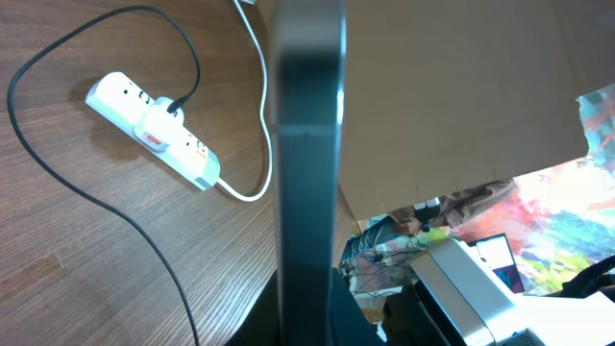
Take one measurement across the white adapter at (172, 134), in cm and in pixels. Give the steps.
Physical span ~ 20.3 cm
Opposite edges: (100, 80), (219, 170)
Span in the image = sqrt((219 - 100)**2 + (170 - 80)**2) = 149 px
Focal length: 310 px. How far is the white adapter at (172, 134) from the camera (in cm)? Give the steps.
Distance from the camera = focal length * physical span / span in the image = 310 * 20.3 / 149 = 42.2 cm
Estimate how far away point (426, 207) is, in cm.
140.8
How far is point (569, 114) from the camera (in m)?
0.752
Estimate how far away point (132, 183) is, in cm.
40.0
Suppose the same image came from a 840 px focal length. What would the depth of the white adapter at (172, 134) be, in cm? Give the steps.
Distance from the camera = focal length * physical span / span in the image = 840 * 20.3 / 149 = 114.4 cm
